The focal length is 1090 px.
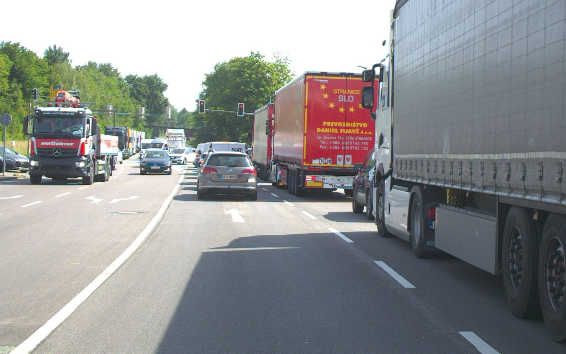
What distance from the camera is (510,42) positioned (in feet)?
33.0

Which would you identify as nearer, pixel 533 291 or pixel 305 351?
pixel 305 351

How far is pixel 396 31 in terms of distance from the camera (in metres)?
18.6

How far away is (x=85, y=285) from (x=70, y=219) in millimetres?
10802

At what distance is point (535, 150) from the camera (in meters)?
9.19

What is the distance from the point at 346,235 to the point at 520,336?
10754mm

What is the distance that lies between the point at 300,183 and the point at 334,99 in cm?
536

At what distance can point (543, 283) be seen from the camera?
9.36 meters

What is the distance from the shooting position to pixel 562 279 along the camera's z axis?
883 cm

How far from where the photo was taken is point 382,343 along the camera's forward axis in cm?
871

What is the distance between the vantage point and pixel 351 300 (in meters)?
11.4

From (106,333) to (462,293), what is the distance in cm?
439

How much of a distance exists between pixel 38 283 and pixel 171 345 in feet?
14.3

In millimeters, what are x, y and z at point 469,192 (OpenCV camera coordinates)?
(2055, 172, 12014)

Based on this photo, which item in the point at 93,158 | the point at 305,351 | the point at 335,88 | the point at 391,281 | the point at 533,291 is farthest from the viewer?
the point at 93,158

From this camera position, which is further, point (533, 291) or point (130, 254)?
point (130, 254)

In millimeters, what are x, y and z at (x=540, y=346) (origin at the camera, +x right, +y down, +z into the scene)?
(2030, 1330, 8616)

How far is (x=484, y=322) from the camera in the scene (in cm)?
983

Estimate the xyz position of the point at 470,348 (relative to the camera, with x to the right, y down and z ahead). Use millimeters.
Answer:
(1459, 1328, 8508)

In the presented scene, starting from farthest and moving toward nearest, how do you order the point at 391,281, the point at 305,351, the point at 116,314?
1. the point at 391,281
2. the point at 116,314
3. the point at 305,351

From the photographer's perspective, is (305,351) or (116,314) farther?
(116,314)

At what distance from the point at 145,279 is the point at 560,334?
5.81m

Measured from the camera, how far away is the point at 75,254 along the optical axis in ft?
52.6
